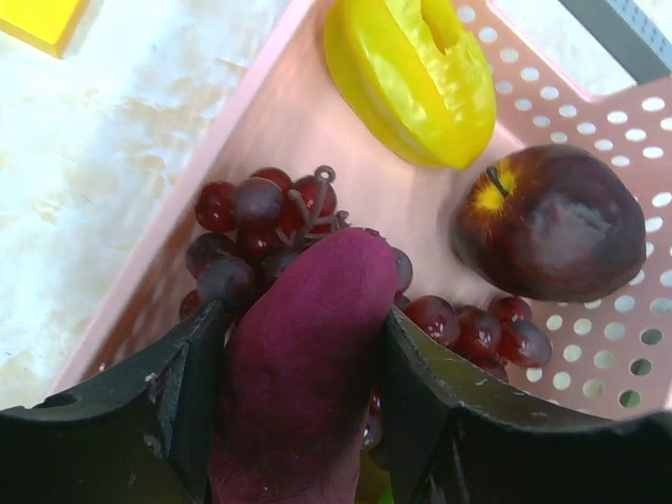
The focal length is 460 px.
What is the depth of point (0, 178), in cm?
17.6
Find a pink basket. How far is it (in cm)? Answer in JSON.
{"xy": [157, 245], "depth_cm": 11.4}
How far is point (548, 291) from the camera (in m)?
0.20
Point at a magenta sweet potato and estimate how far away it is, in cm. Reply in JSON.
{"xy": [306, 362], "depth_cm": 11.3}
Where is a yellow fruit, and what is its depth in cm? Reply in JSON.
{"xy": [412, 75], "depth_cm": 18.6}
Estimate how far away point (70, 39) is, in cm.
18.6
